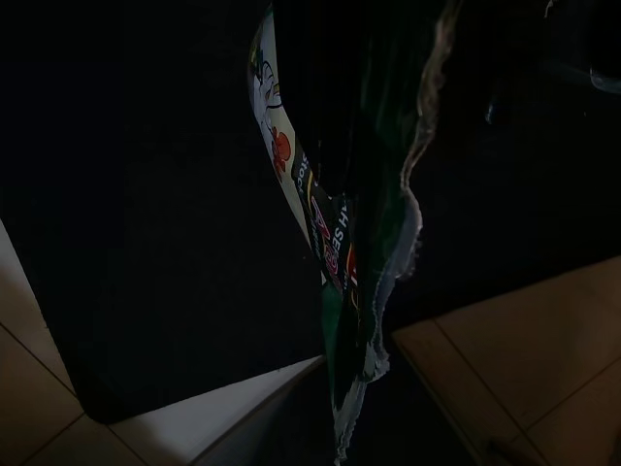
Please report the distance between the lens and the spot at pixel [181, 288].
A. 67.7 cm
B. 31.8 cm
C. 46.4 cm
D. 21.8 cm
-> A
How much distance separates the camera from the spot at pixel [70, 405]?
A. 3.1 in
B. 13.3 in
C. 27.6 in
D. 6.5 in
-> C
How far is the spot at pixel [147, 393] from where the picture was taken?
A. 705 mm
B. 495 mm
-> A
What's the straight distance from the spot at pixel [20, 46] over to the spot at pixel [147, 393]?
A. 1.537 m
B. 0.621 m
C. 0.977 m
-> B
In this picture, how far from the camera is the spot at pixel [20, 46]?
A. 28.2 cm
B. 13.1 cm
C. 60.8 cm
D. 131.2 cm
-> C
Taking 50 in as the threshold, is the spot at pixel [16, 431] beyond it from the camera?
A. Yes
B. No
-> B
